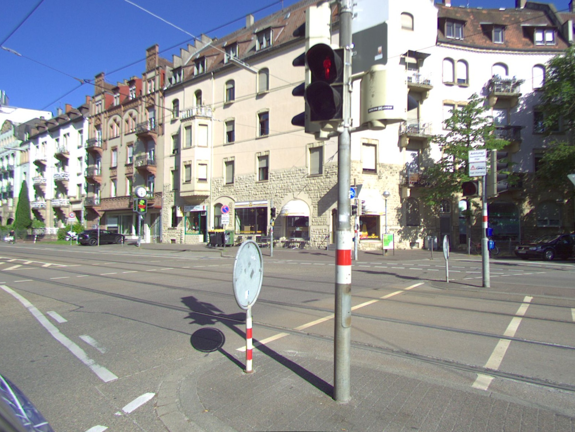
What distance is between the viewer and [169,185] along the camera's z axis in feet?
117

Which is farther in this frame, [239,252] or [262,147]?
[262,147]

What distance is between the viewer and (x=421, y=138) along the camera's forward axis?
81.7 ft

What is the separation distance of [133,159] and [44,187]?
23253 millimetres

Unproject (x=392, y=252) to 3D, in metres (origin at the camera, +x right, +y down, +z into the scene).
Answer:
(7.05, 2.36, 23.88)

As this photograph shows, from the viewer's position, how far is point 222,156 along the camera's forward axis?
103 feet

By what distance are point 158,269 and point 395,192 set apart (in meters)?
17.2

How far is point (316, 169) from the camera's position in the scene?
83.6 feet

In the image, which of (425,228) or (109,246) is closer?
(425,228)

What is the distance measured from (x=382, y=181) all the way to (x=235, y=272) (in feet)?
49.8

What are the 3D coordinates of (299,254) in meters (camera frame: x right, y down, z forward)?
(0.75, 2.33, 22.19)

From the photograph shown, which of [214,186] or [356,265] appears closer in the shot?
[356,265]

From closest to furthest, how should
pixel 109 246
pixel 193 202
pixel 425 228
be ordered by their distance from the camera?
pixel 425 228, pixel 193 202, pixel 109 246

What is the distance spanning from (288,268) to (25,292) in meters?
8.60

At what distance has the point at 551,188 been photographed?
26877mm

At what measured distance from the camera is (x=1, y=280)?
415 inches

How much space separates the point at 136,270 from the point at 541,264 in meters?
17.6

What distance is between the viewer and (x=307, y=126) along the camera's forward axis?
3068 mm

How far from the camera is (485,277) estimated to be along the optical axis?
36.7ft

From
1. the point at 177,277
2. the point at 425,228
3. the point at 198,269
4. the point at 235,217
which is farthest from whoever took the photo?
the point at 235,217

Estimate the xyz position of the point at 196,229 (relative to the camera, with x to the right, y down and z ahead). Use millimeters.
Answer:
(-8369, 1174, 33298)

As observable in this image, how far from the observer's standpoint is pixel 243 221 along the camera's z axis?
32.3m

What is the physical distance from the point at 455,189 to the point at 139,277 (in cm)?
1907
